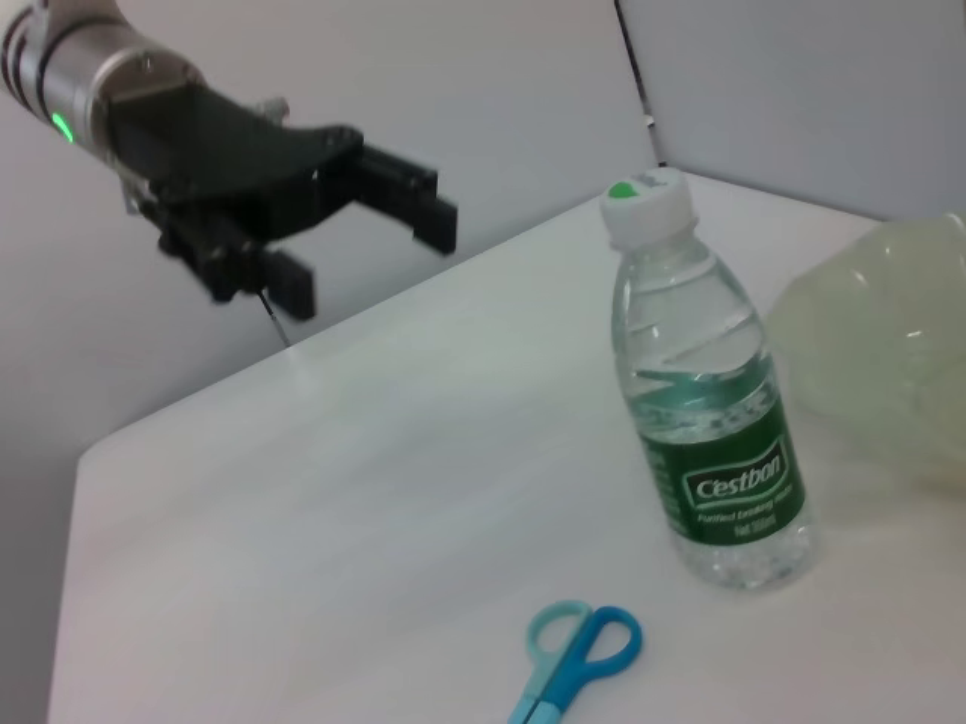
Jaw opening for the bottle?
1) 1in 2) 2in
2
